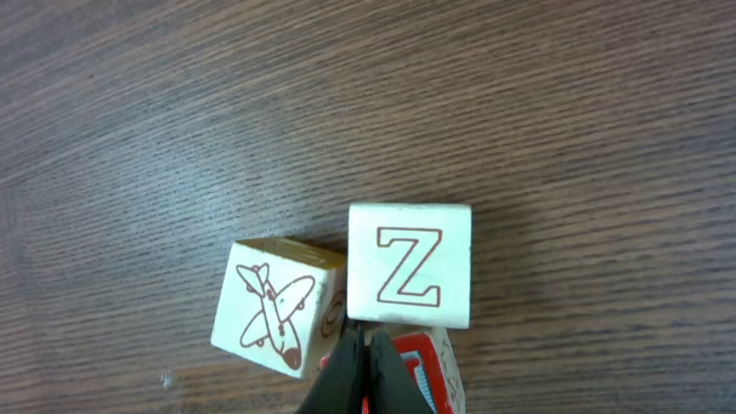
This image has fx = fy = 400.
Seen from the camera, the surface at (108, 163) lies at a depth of 16 centimetres.
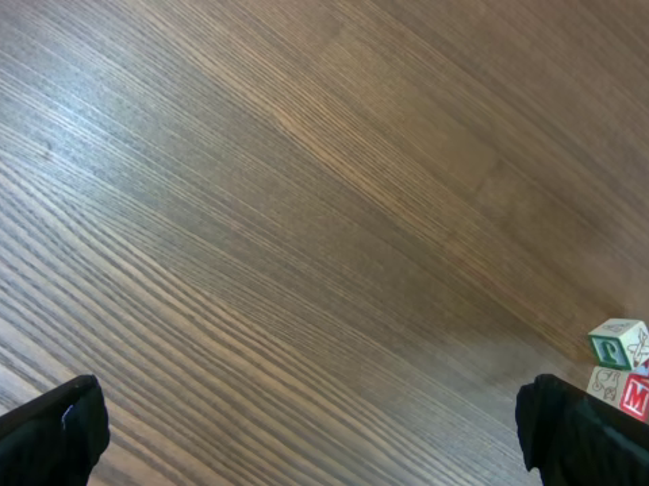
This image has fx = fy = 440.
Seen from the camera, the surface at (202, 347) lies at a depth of 28 centimetres.
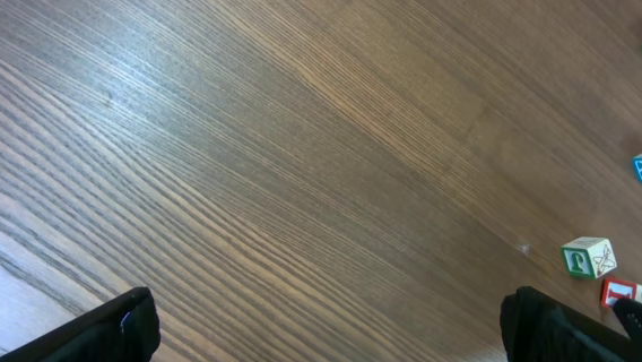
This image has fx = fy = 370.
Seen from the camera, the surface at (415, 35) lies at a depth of 34 centimetres.
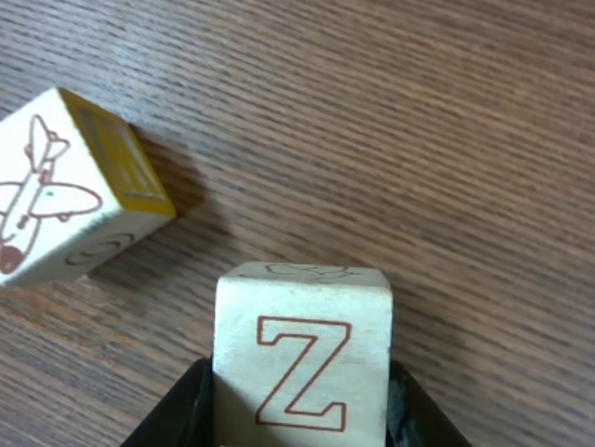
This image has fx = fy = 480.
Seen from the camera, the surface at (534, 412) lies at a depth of 11 centimetres.
